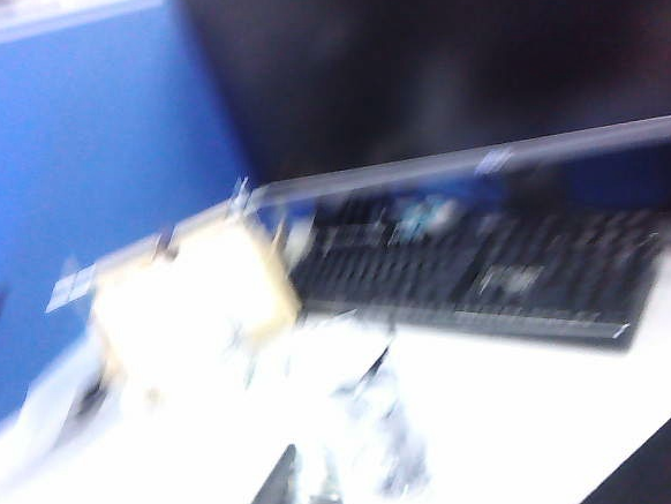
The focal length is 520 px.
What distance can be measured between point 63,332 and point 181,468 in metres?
0.363

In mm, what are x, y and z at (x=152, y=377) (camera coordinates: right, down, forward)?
(-198, 136, 580)

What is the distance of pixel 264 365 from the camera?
23.09 inches

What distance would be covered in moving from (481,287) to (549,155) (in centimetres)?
13.2

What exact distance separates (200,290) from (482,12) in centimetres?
40.5

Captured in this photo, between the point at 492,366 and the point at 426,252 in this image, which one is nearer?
the point at 492,366

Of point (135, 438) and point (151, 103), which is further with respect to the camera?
point (151, 103)

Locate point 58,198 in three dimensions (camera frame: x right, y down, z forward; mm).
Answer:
(-378, -73, 730)

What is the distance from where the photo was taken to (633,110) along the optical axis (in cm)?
39.9

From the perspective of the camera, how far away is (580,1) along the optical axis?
0.380 metres

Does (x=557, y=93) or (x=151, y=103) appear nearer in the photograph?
(x=557, y=93)

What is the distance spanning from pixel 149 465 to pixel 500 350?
343 millimetres

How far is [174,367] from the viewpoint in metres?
0.587

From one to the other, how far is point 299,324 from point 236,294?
8.2cm

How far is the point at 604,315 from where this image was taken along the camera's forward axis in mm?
386

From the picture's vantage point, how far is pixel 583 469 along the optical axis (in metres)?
0.327

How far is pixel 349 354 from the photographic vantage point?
542mm

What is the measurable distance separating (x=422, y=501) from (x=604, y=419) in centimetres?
13.5

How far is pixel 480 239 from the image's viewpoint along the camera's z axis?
21.85 inches

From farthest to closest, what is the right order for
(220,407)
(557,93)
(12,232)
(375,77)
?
(12,232), (220,407), (375,77), (557,93)

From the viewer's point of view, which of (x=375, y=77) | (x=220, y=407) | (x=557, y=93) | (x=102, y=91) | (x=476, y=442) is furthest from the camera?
(x=102, y=91)

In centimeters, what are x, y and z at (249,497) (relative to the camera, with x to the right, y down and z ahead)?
(-6.7, 19.2, 41.7)

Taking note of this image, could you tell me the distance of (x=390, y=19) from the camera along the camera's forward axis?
457mm
